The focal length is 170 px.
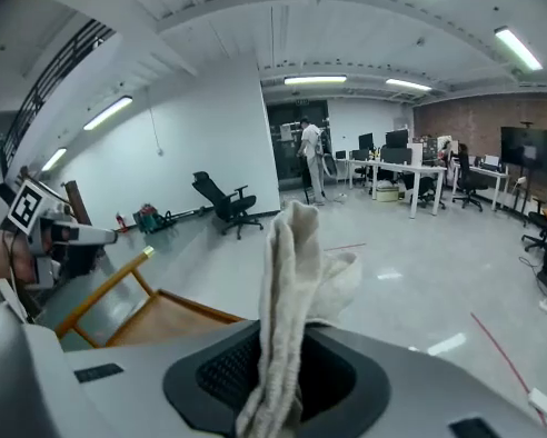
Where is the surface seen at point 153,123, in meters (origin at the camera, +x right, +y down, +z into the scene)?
(-2.166, -1.783, 2.571)

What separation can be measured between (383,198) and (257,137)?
8.267 feet

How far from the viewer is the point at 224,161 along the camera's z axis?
2808 millimetres

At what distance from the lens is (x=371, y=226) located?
2032 millimetres

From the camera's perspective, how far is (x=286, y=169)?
535.3cm

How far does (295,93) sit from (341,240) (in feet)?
12.821

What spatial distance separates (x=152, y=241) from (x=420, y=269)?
332.1cm

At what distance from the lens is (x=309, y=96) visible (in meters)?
3.922

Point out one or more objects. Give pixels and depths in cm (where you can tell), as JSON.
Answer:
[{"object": "office chair", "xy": [225, 205], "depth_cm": 233.1}, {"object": "cloth", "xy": [289, 281]}]

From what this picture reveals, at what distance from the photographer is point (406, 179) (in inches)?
99.46

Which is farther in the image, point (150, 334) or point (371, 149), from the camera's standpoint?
point (371, 149)

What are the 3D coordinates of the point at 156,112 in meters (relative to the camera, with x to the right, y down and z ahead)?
(-2.107, -1.968, 2.506)

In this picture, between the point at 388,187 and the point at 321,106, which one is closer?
the point at 388,187

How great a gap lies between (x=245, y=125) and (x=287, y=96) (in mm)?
2173

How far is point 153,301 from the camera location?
1.358 ft

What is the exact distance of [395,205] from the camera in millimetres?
2633

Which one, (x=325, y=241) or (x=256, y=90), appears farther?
(x=256, y=90)

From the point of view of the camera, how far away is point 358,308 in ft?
3.095
